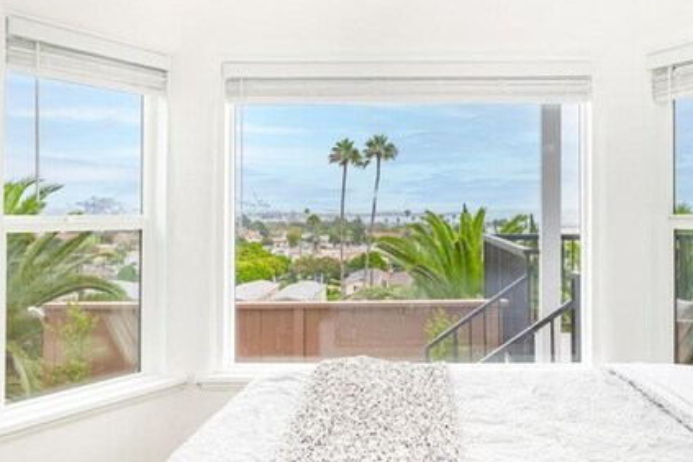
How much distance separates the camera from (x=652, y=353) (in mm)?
2687

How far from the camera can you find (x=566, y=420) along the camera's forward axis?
1506mm

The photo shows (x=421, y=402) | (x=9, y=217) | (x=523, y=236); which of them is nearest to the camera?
(x=421, y=402)

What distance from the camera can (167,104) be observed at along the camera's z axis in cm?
292

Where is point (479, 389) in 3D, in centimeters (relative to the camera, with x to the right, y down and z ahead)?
(41, 48, 181)

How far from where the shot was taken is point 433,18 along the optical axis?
2.78 meters

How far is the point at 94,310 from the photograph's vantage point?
2.80m

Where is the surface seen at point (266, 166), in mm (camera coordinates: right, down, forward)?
(-398, -329, 3042)

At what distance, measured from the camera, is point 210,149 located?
2.93 meters

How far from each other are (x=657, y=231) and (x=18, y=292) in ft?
9.19

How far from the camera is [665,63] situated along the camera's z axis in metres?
2.56

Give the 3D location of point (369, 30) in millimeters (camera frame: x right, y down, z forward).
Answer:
(114, -966, 2820)

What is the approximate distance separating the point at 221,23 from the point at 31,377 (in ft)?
5.80

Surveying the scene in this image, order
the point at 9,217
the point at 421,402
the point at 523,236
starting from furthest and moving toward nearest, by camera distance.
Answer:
1. the point at 523,236
2. the point at 9,217
3. the point at 421,402

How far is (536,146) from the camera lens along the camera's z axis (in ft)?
9.54

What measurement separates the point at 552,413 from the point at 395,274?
153 centimetres

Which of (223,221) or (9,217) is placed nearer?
(9,217)

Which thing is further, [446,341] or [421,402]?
[446,341]

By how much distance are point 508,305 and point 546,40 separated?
52.0 inches

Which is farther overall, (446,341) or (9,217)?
(446,341)

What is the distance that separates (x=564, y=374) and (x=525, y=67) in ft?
4.93

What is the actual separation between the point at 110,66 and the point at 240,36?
59cm

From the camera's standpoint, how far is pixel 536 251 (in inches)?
116
